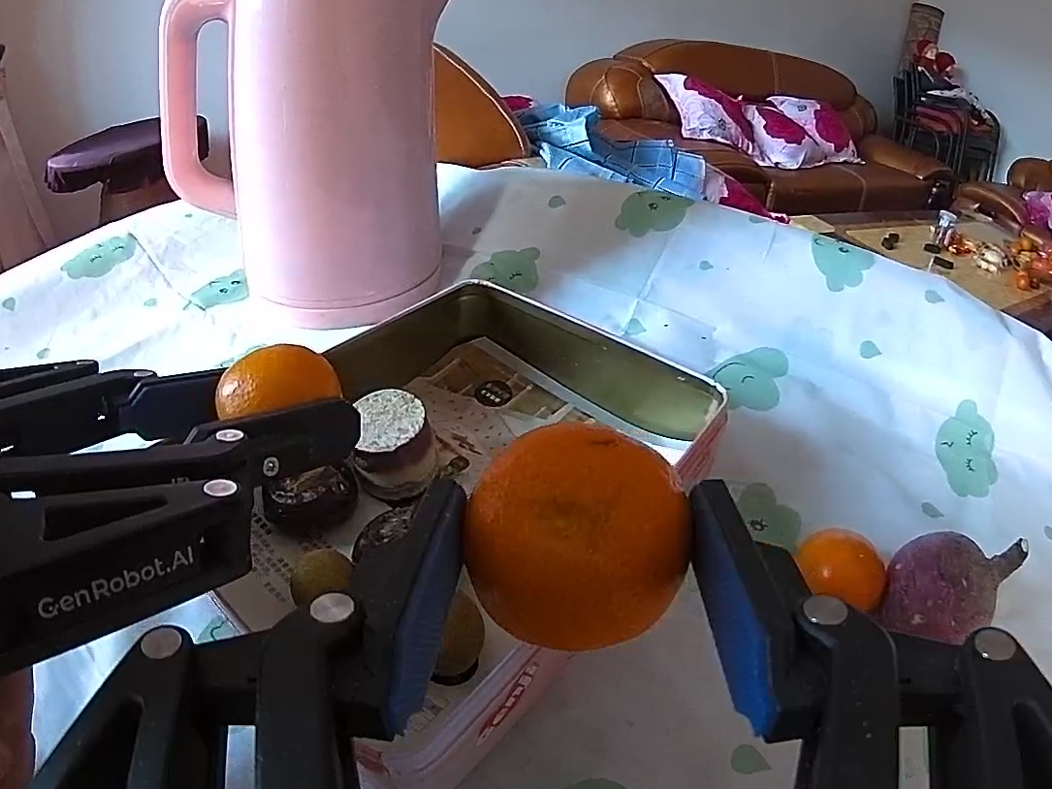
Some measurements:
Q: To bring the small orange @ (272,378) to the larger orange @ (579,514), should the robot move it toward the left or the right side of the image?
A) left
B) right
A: B)
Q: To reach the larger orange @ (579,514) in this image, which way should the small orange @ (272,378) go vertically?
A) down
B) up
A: A)
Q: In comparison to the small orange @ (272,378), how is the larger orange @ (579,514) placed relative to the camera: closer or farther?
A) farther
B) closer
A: B)
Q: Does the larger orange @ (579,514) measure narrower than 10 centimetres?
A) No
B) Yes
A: B)
